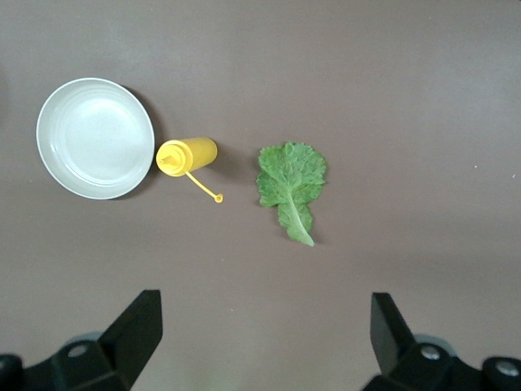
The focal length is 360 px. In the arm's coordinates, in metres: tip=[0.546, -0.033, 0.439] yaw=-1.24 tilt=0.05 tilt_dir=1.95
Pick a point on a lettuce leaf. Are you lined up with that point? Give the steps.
Lettuce leaf: at (289, 180)
Going straight down, the gripper lands at: (296, 176)
Error right in the picture: about -0.012 m
Error up in the picture: about -0.007 m
Picture right, in the arm's axes = (cos(yaw), sin(yaw)) = (cos(-1.24), sin(-1.24)) = (0.325, -0.946)
Picture up, in the arm's axes = (-sin(yaw), cos(yaw)) = (0.946, 0.325)
Move = error right * picture right + error up * picture up = -0.012 * (0.325, -0.946) + (-0.007) * (0.946, 0.325) = (-0.011, 0.009) m
Goal = tip + move = (0.546, -0.033) + (-0.011, 0.009) = (0.535, -0.024) m
Length of the move = sqrt((-0.011)^2 + 0.009^2) = 0.014 m
Lined up (within 0.02 m)? 0.014 < 0.02, so yes
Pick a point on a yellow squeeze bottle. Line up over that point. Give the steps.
Yellow squeeze bottle: at (178, 157)
Going straight down, the gripper lands at: (296, 176)
Error right in the picture: about -0.149 m
Error up in the picture: about 0.044 m
Picture right, in the arm's axes = (cos(yaw), sin(yaw)) = (cos(-1.24), sin(-1.24)) = (0.325, -0.946)
Picture up, in the arm's axes = (-sin(yaw), cos(yaw)) = (0.946, 0.325)
Move = error right * picture right + error up * picture up = -0.149 * (0.325, -0.946) + 0.044 * (0.946, 0.325) = (-0.007, 0.155) m
Goal = tip + move = (0.546, -0.033) + (-0.007, 0.155) = (0.539, 0.122) m
Length of the move = sqrt((-0.007)^2 + 0.155^2) = 0.155 m
Lined up already (within 0.02 m)? 0.155 >= 0.02, so no
